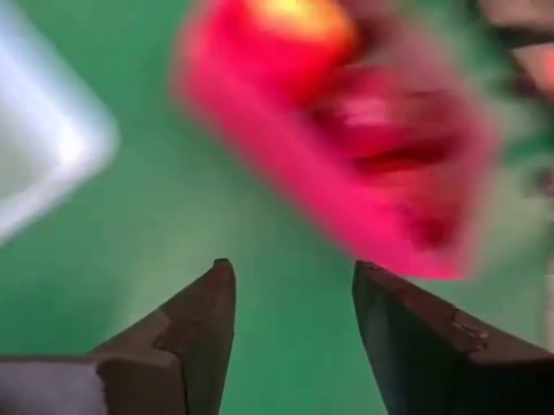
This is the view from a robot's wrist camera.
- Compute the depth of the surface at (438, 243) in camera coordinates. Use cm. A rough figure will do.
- Close to 28 cm.
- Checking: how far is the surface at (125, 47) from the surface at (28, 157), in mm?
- Approximately 97 mm.
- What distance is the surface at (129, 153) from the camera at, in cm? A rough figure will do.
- It's about 22 cm away.
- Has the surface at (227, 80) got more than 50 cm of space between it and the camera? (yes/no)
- No
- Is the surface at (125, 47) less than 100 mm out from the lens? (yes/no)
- No
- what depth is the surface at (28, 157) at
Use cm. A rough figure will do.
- Its depth is about 19 cm.
